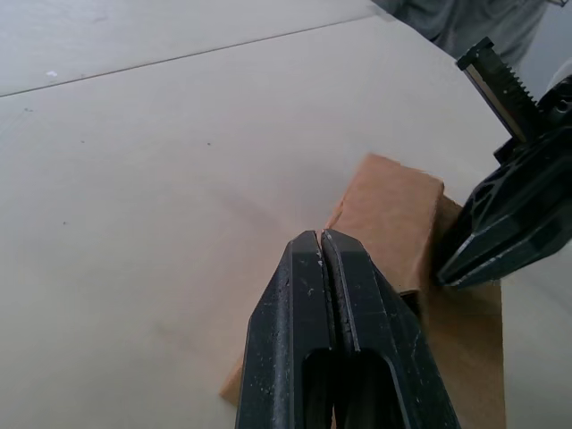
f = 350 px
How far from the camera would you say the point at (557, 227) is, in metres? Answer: 0.112 m or so.
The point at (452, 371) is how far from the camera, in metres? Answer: Approximately 0.100 m.
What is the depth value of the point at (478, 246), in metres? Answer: 0.111 m.
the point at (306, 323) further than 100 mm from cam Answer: no
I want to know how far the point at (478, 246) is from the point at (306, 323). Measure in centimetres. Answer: It's about 7.6 cm.
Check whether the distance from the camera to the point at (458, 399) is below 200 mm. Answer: yes
